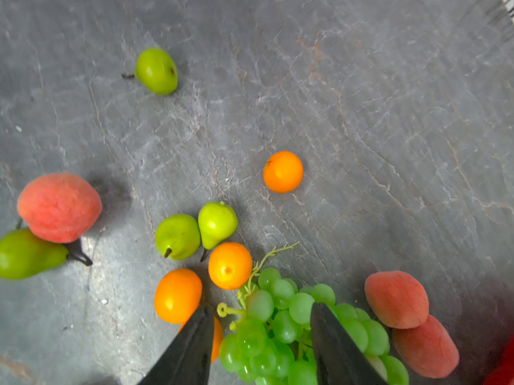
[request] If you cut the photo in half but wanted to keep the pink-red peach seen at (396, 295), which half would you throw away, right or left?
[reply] Left.
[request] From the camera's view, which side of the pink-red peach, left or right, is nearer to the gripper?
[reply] Left.
